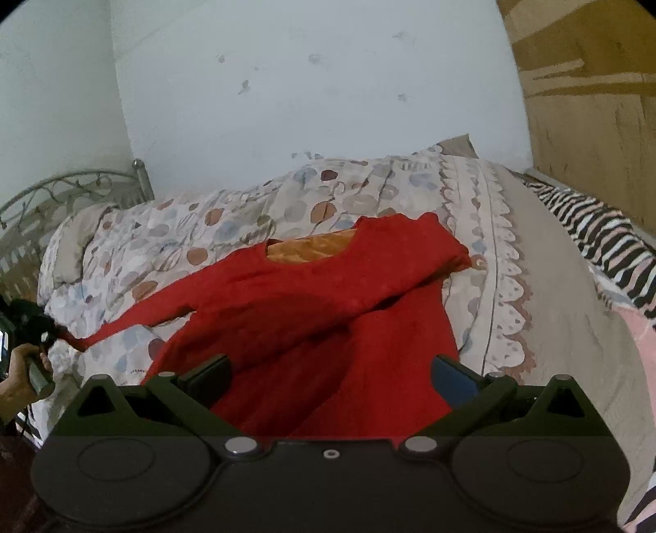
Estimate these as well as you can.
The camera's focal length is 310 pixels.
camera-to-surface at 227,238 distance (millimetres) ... 679
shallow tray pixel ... not visible
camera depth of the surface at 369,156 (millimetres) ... 1424
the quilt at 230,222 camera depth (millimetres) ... 692
